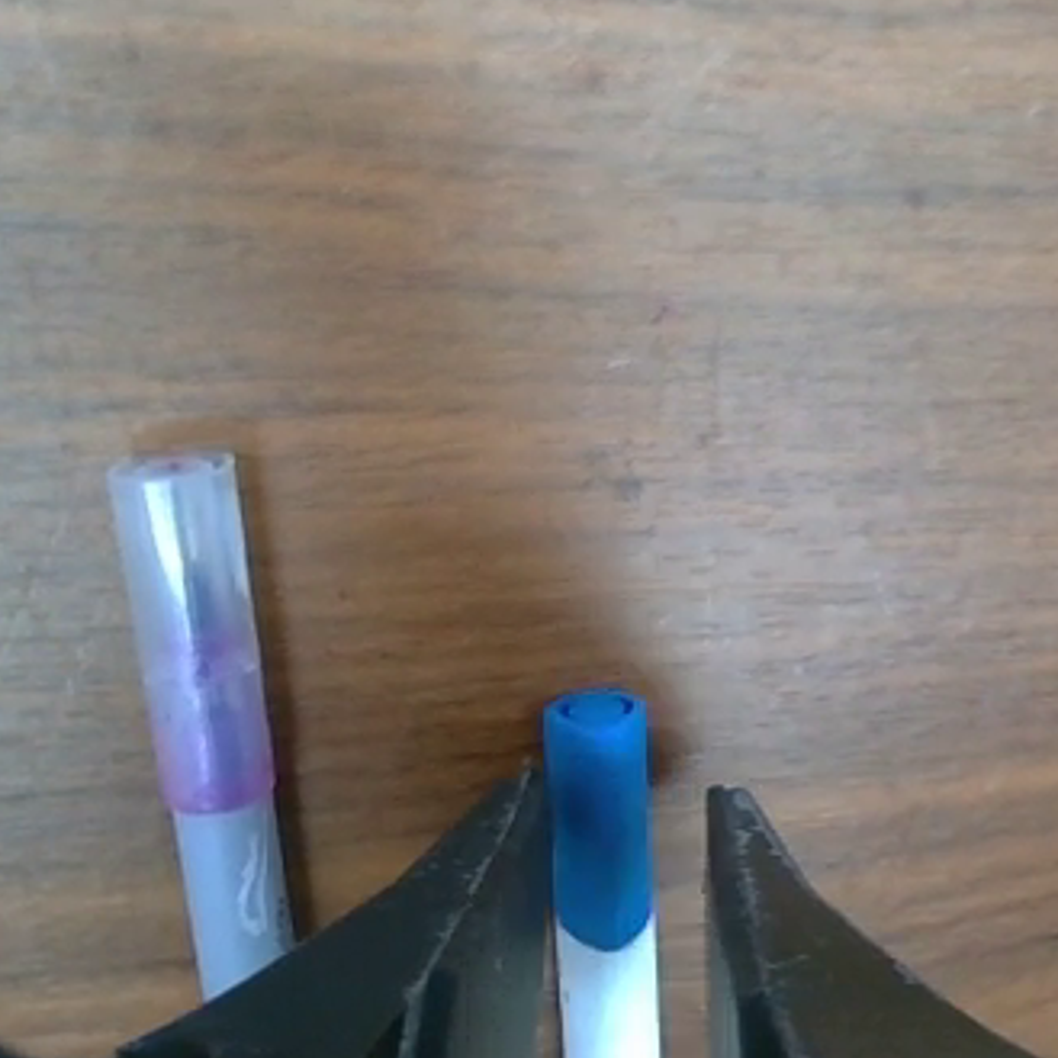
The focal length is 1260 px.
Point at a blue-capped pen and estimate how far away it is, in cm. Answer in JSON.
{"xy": [596, 728], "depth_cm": 14.7}
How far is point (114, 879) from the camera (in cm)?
14.9
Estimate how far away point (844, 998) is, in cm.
8.5
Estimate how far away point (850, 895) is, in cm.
17.5
